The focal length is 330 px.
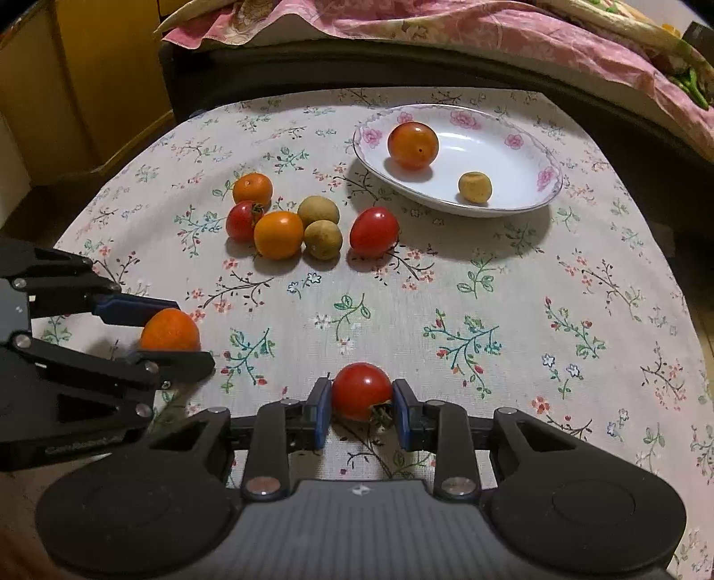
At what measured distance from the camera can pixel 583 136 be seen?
0.338 m

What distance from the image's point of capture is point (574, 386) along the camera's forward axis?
0.167 meters

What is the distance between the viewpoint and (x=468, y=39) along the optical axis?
301 mm

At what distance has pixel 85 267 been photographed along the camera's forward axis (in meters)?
0.140

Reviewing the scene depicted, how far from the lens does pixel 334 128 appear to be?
0.327 m

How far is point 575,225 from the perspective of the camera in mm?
244

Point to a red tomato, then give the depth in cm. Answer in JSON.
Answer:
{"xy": [362, 389], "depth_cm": 13.2}

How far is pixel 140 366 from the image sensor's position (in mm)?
120

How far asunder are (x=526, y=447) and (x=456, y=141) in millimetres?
314

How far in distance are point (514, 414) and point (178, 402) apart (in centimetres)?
17.0

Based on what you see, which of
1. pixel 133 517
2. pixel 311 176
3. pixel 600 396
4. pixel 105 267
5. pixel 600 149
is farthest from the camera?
pixel 600 149

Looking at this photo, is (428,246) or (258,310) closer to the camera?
(258,310)

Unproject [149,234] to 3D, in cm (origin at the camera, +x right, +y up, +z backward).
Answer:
(-17.5, 6.3, -23.2)

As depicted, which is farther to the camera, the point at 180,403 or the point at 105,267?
the point at 105,267

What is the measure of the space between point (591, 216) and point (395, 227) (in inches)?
7.92

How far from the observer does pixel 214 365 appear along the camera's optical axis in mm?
174

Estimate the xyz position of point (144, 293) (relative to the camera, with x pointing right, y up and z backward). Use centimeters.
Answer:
(-15.8, 1.2, -20.7)

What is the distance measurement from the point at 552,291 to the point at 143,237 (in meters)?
0.319
